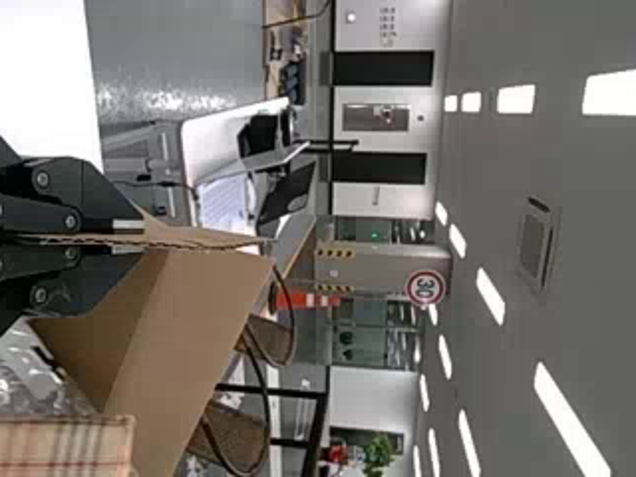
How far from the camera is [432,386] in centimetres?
942.4

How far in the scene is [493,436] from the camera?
5.113m

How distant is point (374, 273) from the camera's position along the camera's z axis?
843.0 cm

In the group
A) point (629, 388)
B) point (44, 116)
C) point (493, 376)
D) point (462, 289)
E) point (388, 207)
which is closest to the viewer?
point (44, 116)

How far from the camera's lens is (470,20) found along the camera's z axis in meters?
7.233

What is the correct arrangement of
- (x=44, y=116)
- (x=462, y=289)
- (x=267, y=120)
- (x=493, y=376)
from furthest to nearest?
(x=462, y=289), (x=493, y=376), (x=267, y=120), (x=44, y=116)

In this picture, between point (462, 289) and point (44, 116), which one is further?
point (462, 289)

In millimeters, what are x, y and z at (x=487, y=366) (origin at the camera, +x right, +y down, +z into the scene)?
(2151, 1625, 5438)

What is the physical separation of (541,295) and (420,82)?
7069mm

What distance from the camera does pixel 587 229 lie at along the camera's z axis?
3.142 m

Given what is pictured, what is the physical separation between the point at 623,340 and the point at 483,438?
3.482m

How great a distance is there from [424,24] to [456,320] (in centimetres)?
639.1

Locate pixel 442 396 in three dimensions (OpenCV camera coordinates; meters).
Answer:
(2.417, 3.079, 8.365)

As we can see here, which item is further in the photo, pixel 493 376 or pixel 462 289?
pixel 462 289

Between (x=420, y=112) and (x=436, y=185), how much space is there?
1.737 metres

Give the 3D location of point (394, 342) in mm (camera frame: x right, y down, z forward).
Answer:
(2150, 2935, 12108)

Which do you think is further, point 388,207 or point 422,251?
point 388,207

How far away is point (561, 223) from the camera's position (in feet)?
11.653

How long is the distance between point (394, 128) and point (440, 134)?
3.445 ft

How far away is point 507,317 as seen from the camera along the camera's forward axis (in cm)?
477.7

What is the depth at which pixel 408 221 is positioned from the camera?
10650 millimetres

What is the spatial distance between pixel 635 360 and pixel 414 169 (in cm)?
807.4

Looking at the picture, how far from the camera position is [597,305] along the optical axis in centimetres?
296.5
